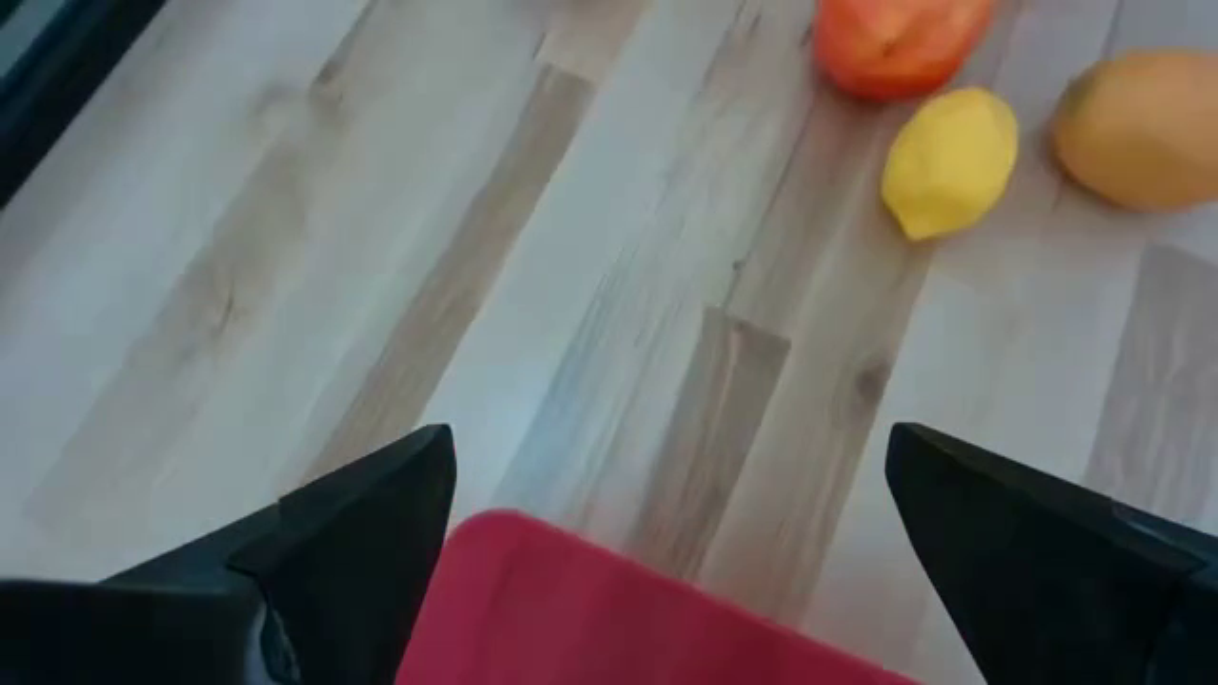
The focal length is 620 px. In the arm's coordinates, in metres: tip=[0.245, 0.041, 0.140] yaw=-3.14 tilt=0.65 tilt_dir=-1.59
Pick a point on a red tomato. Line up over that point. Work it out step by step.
Red tomato: pixel (895, 44)
Where the gripper would land: (636, 505)
Error right in the picture ≈ 0.107 m
Error up in the picture ≈ 0.184 m
Picture right, in the arm's axes = (cos(yaw), sin(yaw)) = (cos(-3.14), sin(-3.14)) = (-1.000, -0.002)
Picture up, in the arm's axes = (-sin(yaw), cos(yaw)) = (0.002, -1.000)
Move = error right · picture right + error up · picture up = 0.107 · (-1.000, -0.002) + 0.184 · (0.002, -1.000) = (-0.107, -0.184) m
New position = tip + move = (0.245, 0.041) + (-0.107, -0.184) = (0.138, -0.143) m
Length of the move = √((-0.107)² + (-0.184)²) = 0.213 m
Already lined up (within 0.02 m)? 0.213 ≥ 0.02, so no
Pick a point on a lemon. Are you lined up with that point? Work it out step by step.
Lemon: pixel (954, 151)
Where the gripper would land: (636, 505)
Error right in the picture ≈ 0.128 m
Error up in the picture ≈ 0.137 m
Picture right, in the arm's axes = (cos(yaw), sin(yaw)) = (cos(-3.14), sin(-3.14)) = (-1.000, -0.002)
Picture up, in the arm's axes = (-sin(yaw), cos(yaw)) = (0.002, -1.000)
Move = error right · picture right + error up · picture up = 0.128 · (-1.000, -0.002) + 0.137 · (0.002, -1.000) = (-0.128, -0.137) m
New position = tip + move = (0.245, 0.041) + (-0.128, -0.137) = (0.117, -0.096) m
Length of the move = √((-0.128)² + (-0.137)²) = 0.187 m
Lined up (within 0.02 m)? 0.187 ≥ 0.02, so no
